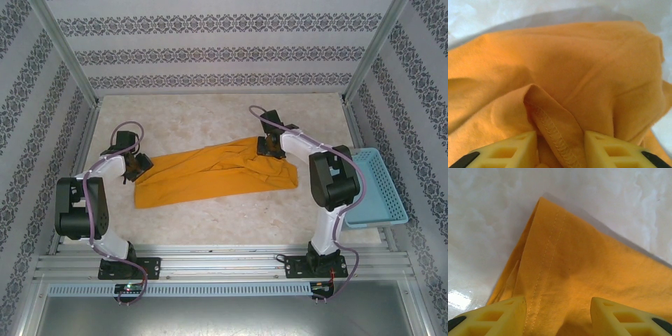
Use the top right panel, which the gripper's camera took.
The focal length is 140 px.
The z-distance from the camera to the t-shirt at pixel (x=570, y=63) is 9.9 cm.
The sideways correction needed to align the end effector with the t-shirt at pixel (x=570, y=63) is 0.7 cm right.
Judging by the wrist camera, the tool tip reaches alignment with the t-shirt at pixel (x=570, y=63) by moving up.
